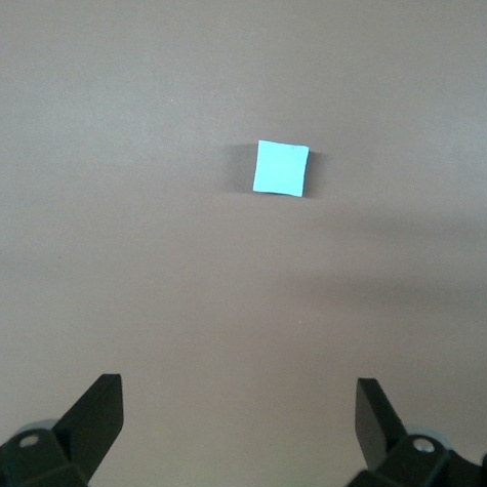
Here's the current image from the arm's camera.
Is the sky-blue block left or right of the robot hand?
right

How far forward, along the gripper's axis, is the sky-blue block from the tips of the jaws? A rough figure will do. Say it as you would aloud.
thirty-two centimetres

